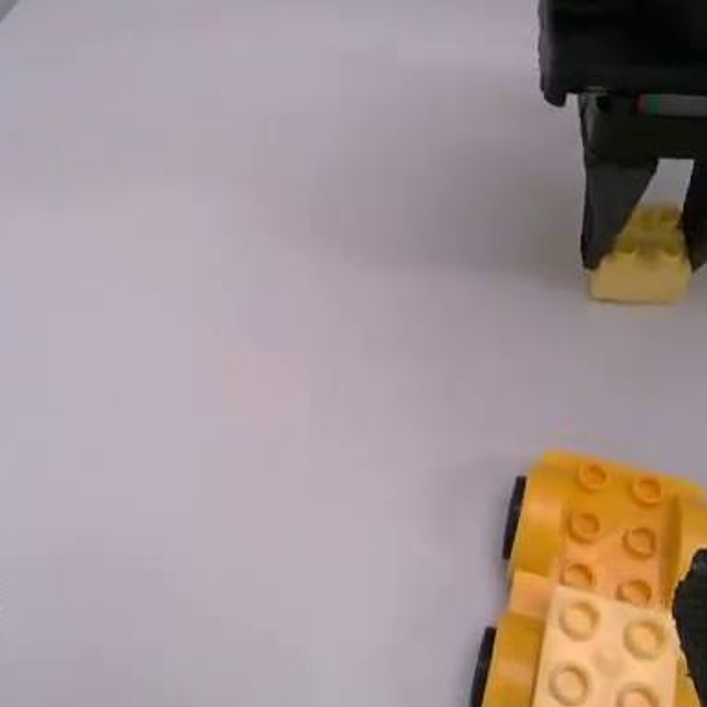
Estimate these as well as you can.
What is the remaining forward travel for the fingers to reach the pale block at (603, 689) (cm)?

Roughly 4.7 cm.

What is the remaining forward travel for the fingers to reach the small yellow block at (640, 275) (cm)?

Roughly 17.7 cm.

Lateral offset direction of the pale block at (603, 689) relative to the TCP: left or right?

right

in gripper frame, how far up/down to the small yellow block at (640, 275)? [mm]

It's 26 mm down.

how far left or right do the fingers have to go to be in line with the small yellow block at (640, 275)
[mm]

Looks like 116 mm to the right.

